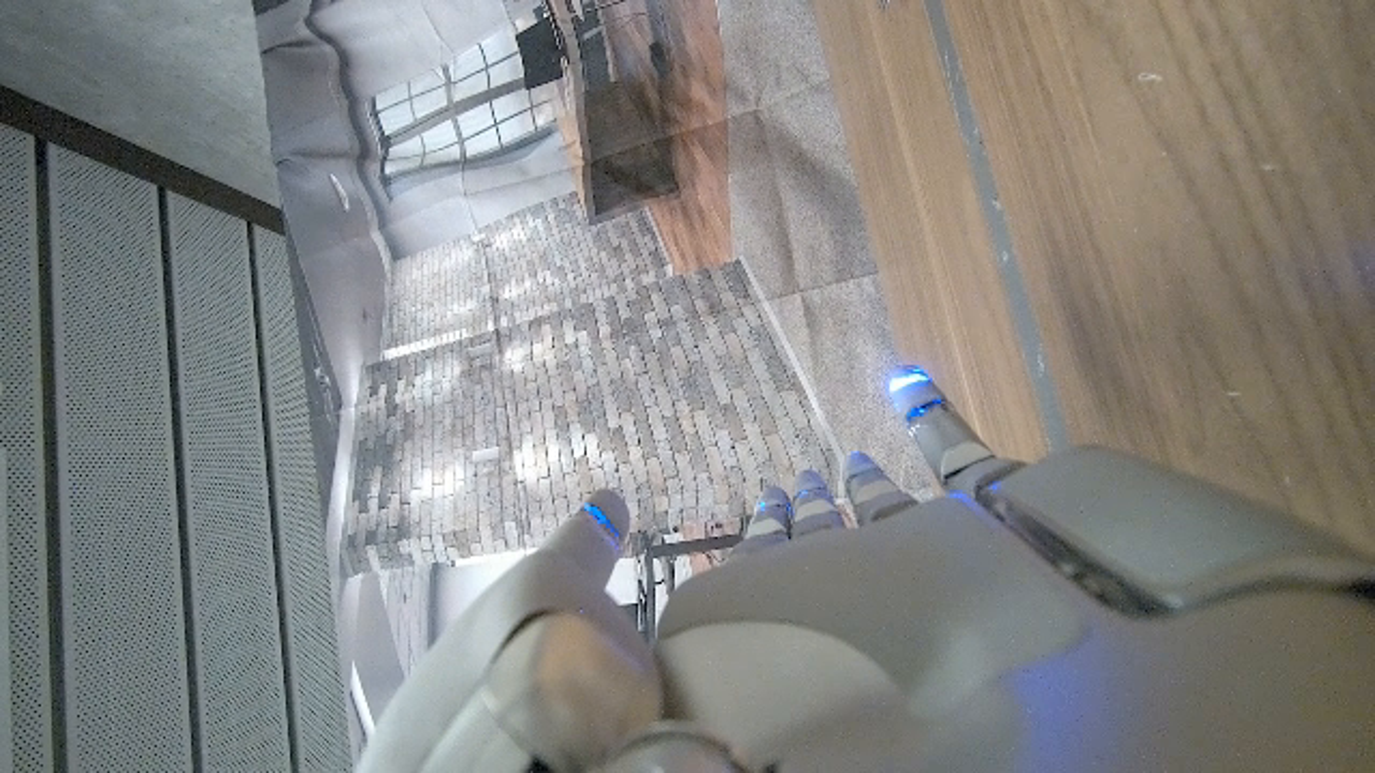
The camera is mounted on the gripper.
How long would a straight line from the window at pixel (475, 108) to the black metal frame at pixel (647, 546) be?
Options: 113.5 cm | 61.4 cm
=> 61.4 cm
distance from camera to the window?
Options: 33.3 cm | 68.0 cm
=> 68.0 cm
